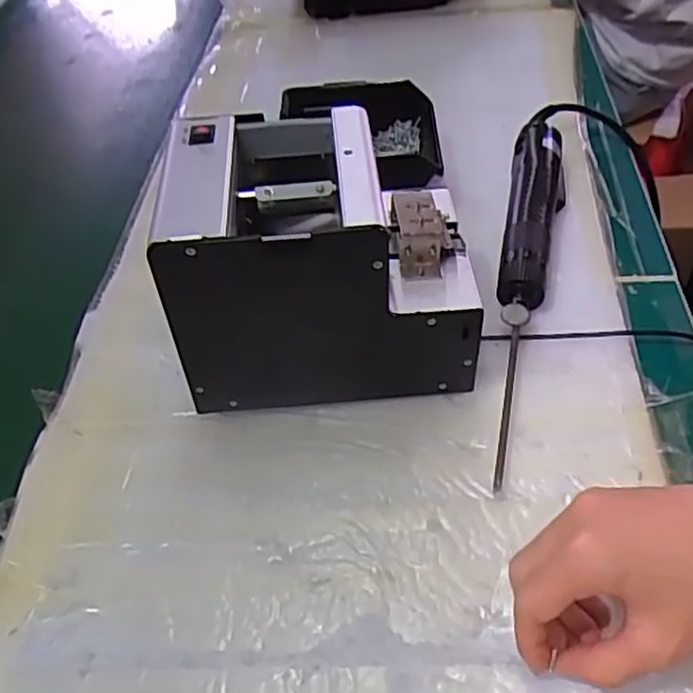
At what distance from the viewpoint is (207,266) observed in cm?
36.7

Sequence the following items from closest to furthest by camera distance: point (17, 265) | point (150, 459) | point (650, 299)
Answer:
point (150, 459) → point (650, 299) → point (17, 265)

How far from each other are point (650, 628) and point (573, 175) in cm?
41.5

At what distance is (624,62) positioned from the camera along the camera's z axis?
1.105m

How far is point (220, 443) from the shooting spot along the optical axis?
44.7 centimetres

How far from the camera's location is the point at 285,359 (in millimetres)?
422

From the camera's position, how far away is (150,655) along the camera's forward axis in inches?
14.23

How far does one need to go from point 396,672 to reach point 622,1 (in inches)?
41.65

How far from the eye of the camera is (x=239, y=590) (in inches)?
14.97

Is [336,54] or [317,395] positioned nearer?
[317,395]

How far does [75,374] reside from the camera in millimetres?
488

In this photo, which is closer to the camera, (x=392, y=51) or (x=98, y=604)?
(x=98, y=604)

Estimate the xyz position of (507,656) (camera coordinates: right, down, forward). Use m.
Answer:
(0.079, 0.152, 0.346)

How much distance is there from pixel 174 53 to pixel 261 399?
1.975 feet

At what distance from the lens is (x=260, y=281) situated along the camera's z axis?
1.237ft

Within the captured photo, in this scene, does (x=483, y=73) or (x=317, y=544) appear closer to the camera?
(x=317, y=544)

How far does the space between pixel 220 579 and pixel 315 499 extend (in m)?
0.069

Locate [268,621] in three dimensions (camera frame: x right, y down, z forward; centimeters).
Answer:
(-4.1, 14.3, 36.7)

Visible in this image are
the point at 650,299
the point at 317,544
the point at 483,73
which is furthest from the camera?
the point at 483,73

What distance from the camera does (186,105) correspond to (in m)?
0.780

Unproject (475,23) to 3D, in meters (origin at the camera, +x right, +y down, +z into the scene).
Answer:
(0.154, -0.384, 0.838)

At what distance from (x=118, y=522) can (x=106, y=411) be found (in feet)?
0.287

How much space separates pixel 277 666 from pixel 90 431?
202 millimetres
